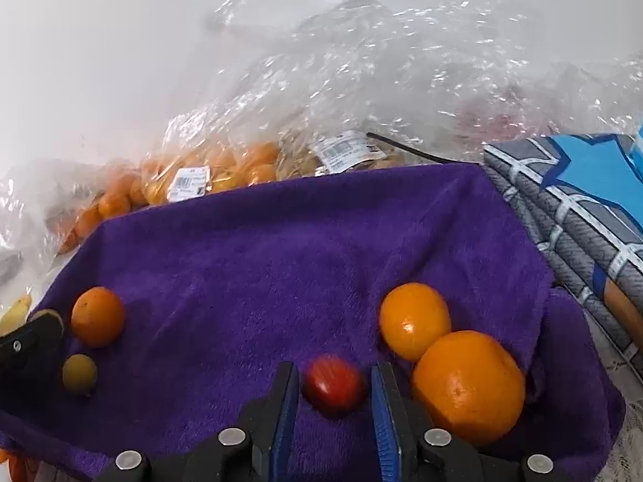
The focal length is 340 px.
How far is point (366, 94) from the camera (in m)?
0.292
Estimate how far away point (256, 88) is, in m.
0.317
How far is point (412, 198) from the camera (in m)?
0.222
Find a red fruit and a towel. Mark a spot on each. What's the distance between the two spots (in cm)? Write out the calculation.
Red fruit: at (332, 387), depth ≈ 11.3 cm
Towel: at (231, 284), depth ≈ 21.6 cm
Offset in the image plane ≈ 7.5 cm
Depth offset = 21.6 − 11.3 = 10.3 cm
Straight-line distance = √(offset in the image plane² + depth offset²) = √(7.5² + 10.3²) = 12.7 cm
